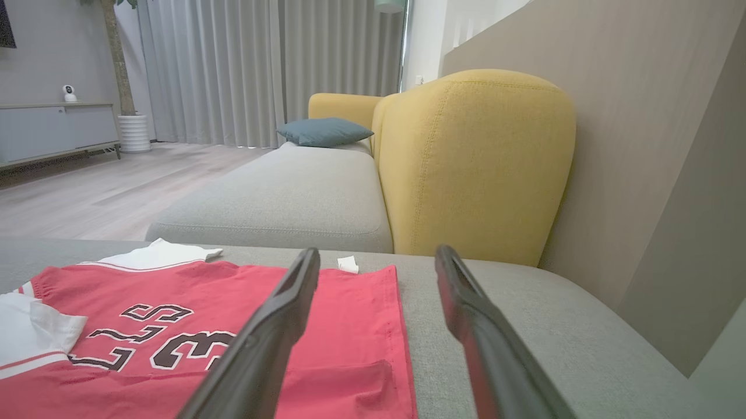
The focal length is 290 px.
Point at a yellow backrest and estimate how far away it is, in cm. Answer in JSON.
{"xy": [475, 134], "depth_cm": 49.8}
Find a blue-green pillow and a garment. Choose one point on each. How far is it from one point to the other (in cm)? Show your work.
Blue-green pillow: at (327, 131), depth ≈ 165.7 cm
Garment: at (166, 313), depth ≈ 28.2 cm
Gap across the image ≈ 66.8 cm
Depth gap = 165.7 − 28.2 = 137.5 cm
Straight-line distance = √(gap across the image² + depth gap²) = √(66.8² + 137.5²) = 152.9 cm
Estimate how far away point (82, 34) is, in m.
2.40
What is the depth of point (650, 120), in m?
0.41
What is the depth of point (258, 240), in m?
0.62
